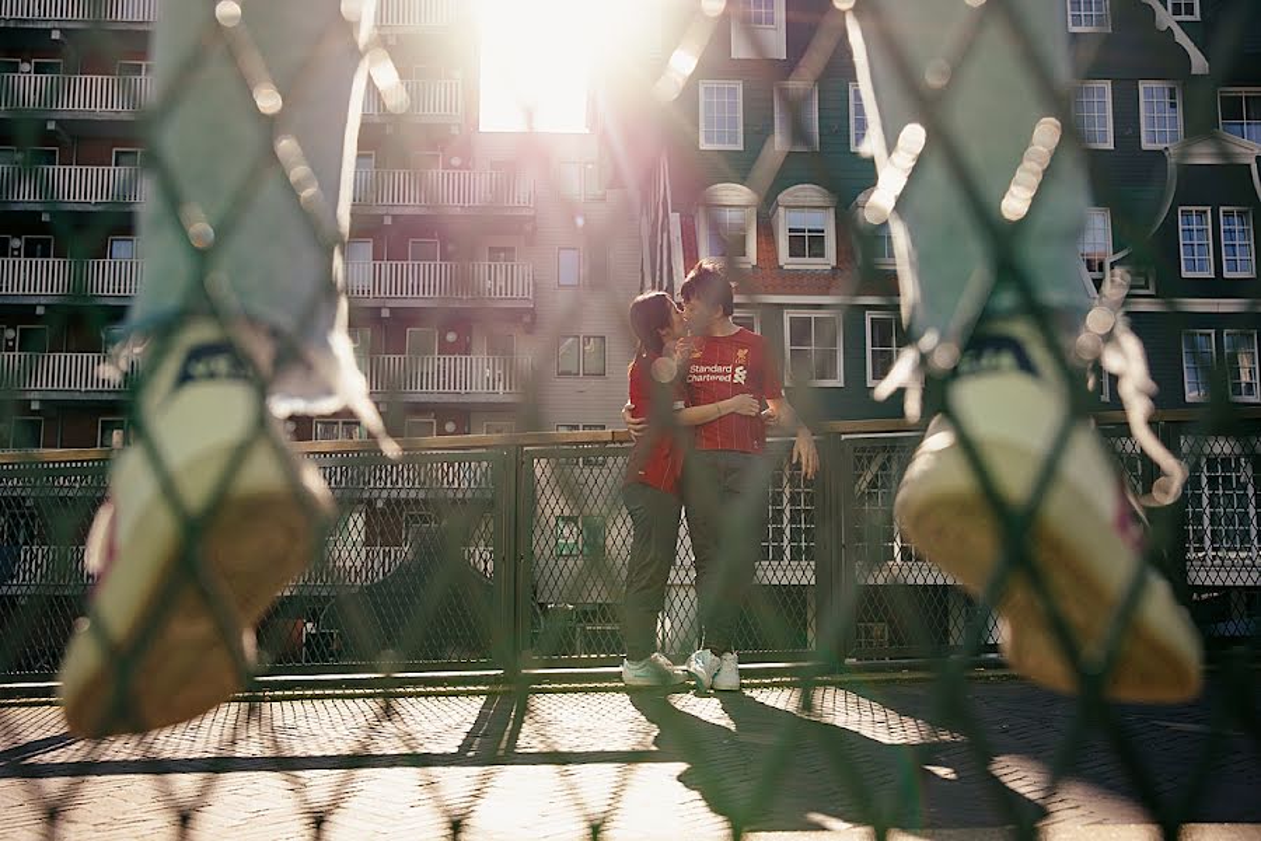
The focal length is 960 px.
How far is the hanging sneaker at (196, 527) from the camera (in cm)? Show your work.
Edge pixels: (220, 323), (81, 736)
Actual span parallel to the image plane ≈ 40.3 cm
Apparent span = √((220 − 81)² + (736 − 323)²) = 436 px
Distance from the camera = focal length × actual span / apparent span = 960 × 40.3 / 436 = 88.7 cm
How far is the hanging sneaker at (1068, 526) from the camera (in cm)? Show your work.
Edge pixels: (977, 332), (1192, 696)
Actual span parallel to the image plane ≈ 37.4 cm
Apparent span = √((1192 − 977)² + (696 − 332)²) = 423 px
Distance from the camera = focal length × actual span / apparent span = 960 × 37.4 / 423 = 84.9 cm
